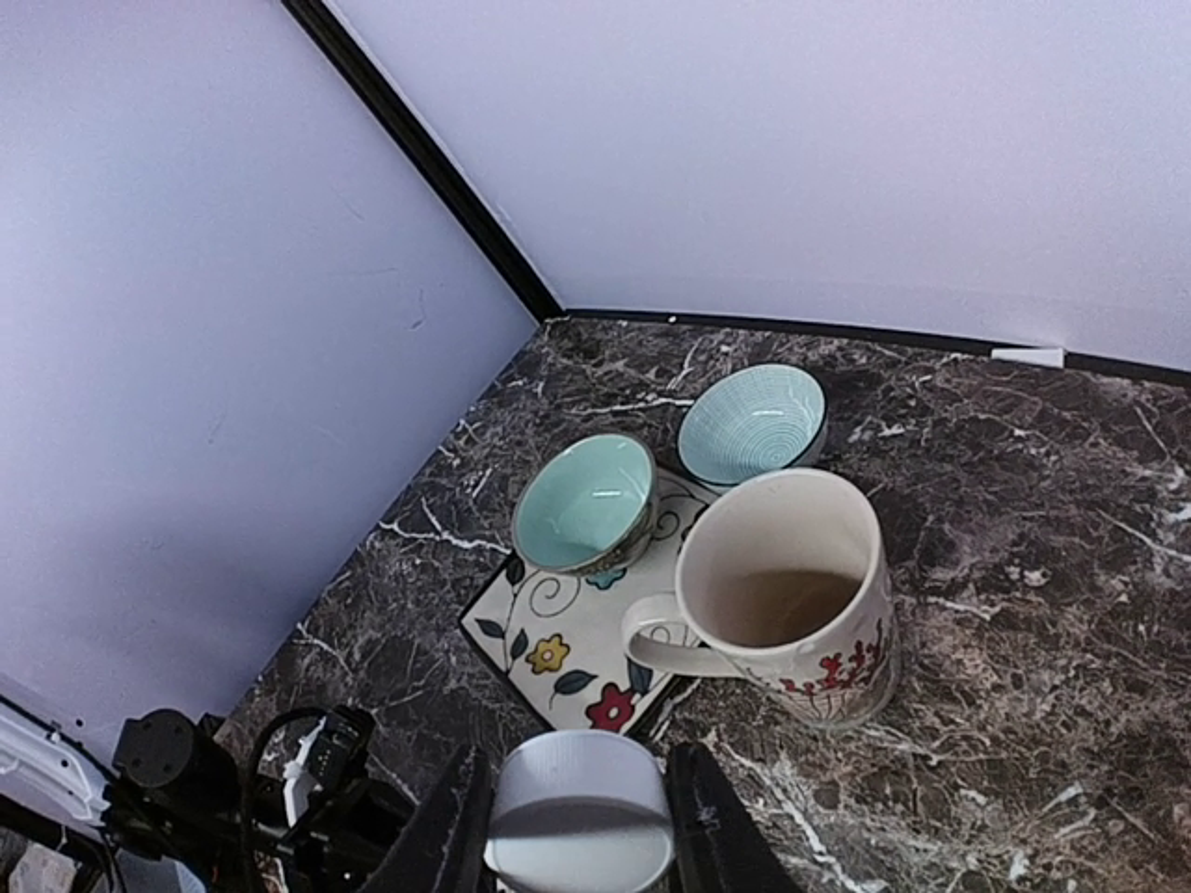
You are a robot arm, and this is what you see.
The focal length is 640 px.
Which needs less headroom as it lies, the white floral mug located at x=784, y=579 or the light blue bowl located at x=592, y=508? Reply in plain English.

The light blue bowl is less tall.

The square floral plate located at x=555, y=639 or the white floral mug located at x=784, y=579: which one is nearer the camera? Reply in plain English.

The white floral mug is in front.

